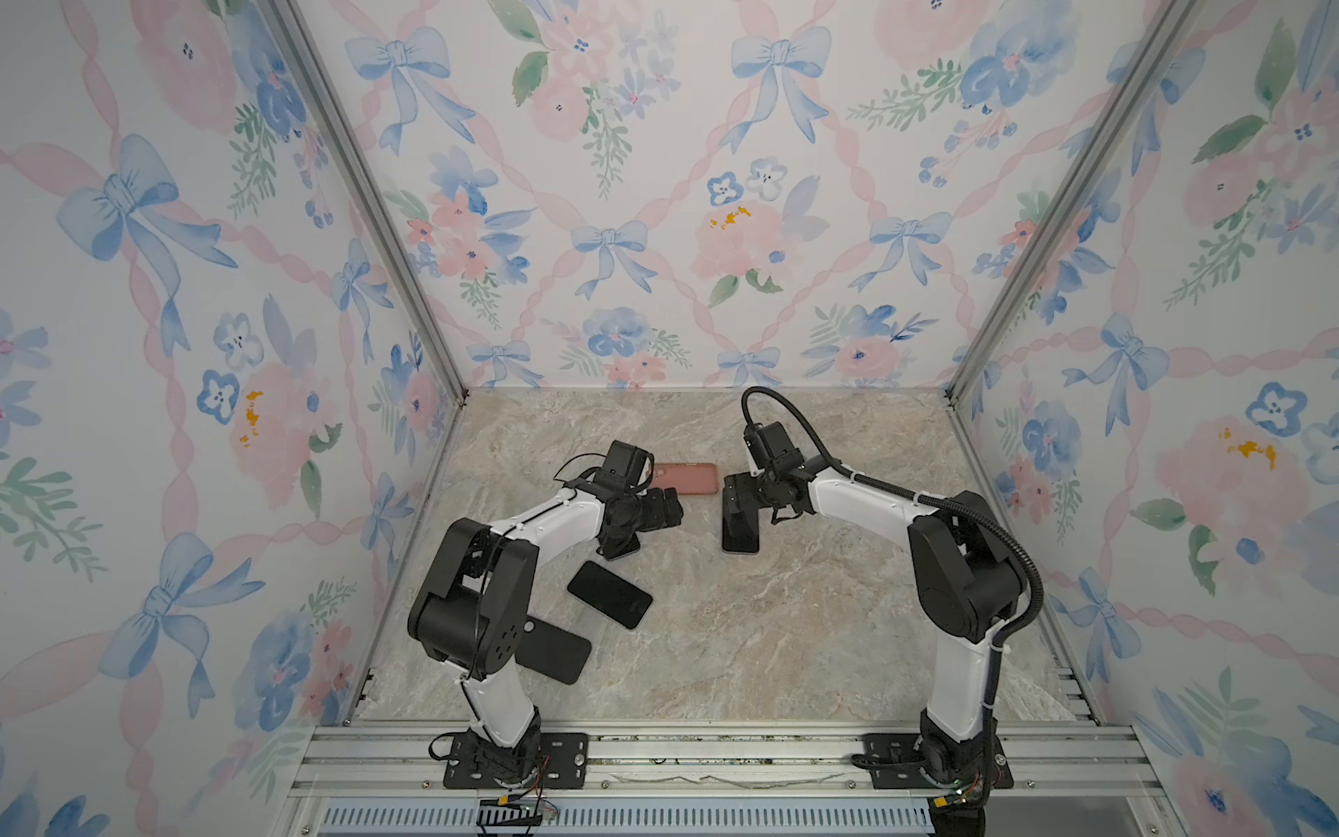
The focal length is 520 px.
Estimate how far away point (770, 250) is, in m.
1.006
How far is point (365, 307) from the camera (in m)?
0.916
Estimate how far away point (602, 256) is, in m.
1.010
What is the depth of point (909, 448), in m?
1.131
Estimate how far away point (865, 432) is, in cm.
116.1
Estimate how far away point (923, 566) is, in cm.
54.0
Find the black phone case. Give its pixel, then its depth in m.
(561, 655), 0.861 m
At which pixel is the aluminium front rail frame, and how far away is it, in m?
(754, 770), 0.759 m
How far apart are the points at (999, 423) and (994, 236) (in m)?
0.387
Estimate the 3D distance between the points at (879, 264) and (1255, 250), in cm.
51.4
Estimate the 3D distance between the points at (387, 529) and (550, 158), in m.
0.730
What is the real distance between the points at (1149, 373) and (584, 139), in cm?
93.3
